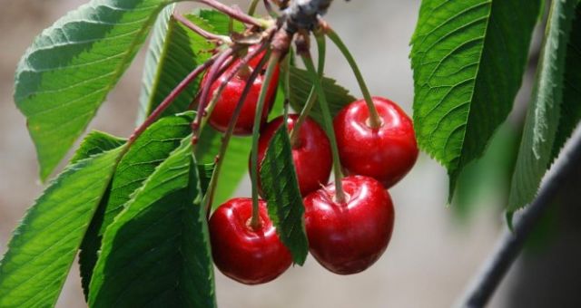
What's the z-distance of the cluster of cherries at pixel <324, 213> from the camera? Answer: 13.9 in
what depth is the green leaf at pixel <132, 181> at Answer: 14.0 in
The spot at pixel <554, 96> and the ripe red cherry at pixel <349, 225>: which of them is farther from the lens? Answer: The ripe red cherry at pixel <349, 225>
